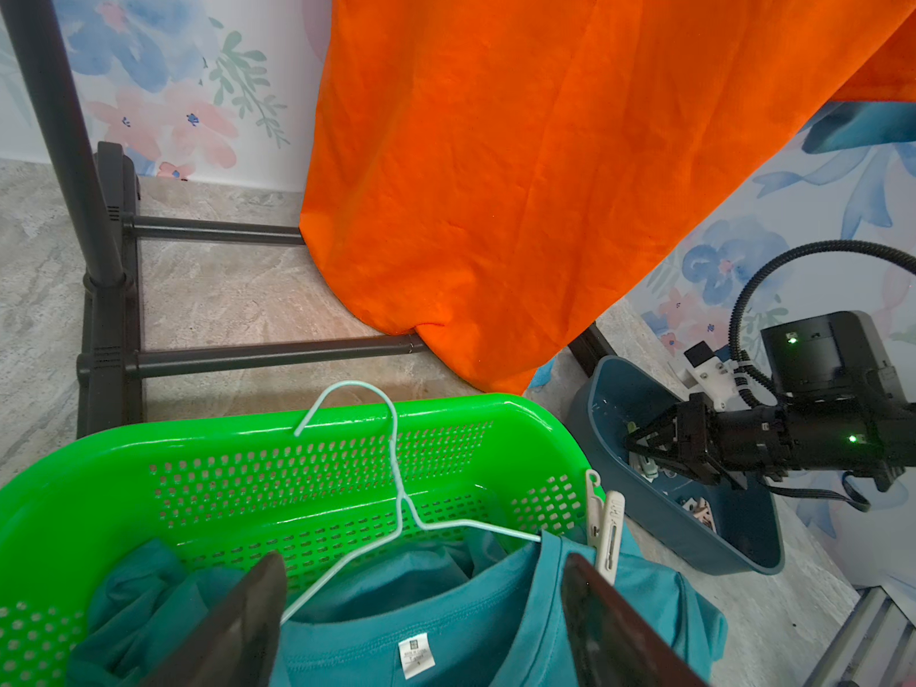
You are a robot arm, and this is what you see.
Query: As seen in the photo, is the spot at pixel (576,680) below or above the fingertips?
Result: In the photo, the spot at pixel (576,680) is below the fingertips.
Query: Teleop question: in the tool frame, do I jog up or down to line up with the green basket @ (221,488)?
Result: In the gripper's own frame, the vertical direction toward the green basket @ (221,488) is down.
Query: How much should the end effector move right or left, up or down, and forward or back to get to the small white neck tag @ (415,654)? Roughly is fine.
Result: About 0.01 m left, 0.17 m down and 0.07 m forward.
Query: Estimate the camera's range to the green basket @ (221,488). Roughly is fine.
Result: The green basket @ (221,488) sits about 0.25 m away.
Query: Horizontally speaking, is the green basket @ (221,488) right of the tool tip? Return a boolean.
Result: False
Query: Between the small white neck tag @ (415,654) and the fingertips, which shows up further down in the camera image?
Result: In the camera image, the small white neck tag @ (415,654) appears further down.
